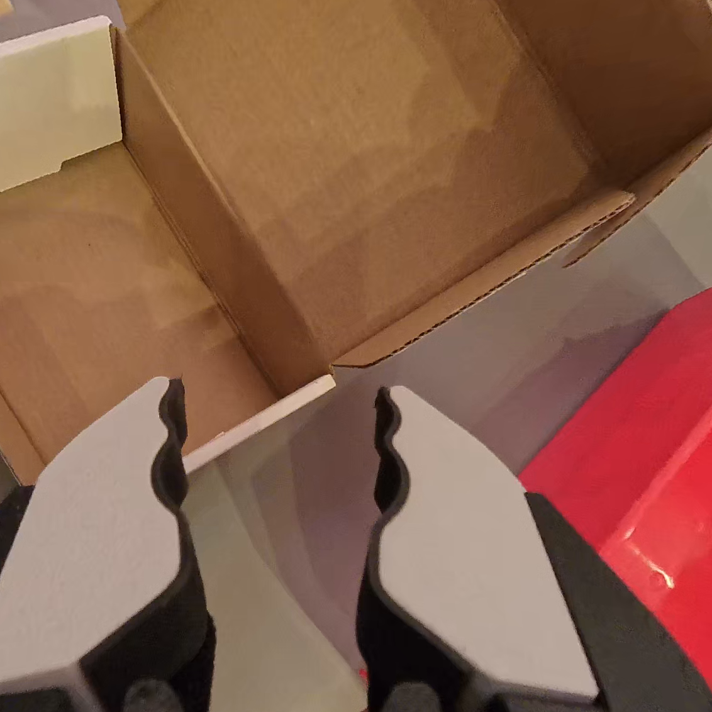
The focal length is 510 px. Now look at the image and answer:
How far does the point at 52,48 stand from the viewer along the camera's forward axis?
0.592ft

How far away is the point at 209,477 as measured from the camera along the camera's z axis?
8.15 inches

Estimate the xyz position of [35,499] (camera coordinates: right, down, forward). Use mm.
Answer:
(-55, 24, 76)

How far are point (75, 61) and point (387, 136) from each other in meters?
0.119

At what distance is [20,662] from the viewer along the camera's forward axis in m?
0.052

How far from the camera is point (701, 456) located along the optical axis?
313 millimetres

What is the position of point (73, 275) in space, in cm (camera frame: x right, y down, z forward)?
(-12.3, -3.4, 21.0)

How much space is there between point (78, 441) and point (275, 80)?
143 millimetres

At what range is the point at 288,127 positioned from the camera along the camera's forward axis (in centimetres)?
18.3

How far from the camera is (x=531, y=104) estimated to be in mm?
175

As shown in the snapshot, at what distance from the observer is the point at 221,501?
0.207 metres

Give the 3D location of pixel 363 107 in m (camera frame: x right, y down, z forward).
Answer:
(0.000, -0.079, 0.181)

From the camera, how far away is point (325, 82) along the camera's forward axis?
0.182 metres

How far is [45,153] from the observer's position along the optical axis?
0.209 m
